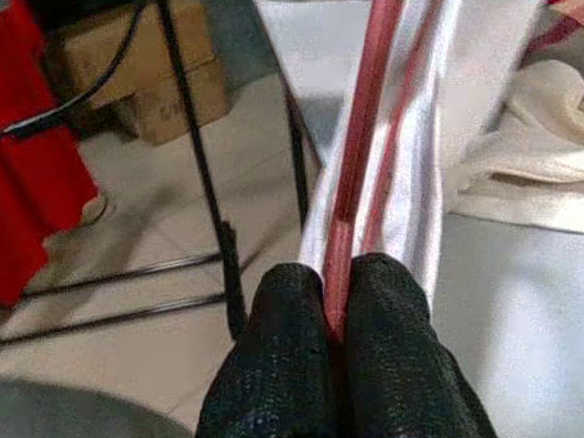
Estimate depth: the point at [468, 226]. 22.0cm, roughly.
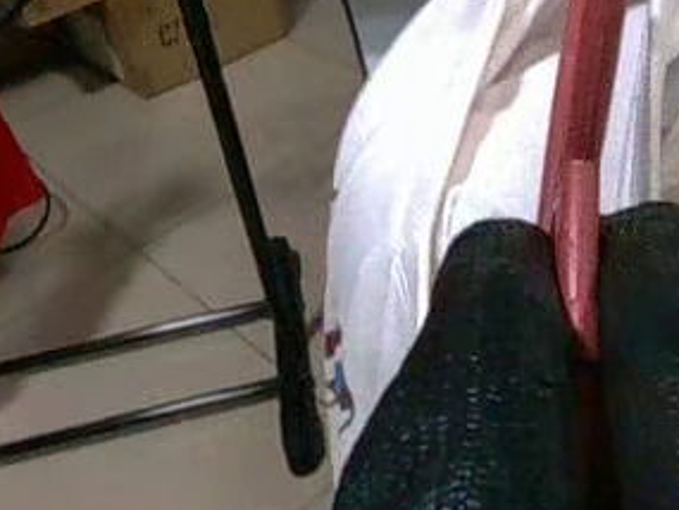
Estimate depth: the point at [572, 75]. 9.0cm, roughly.
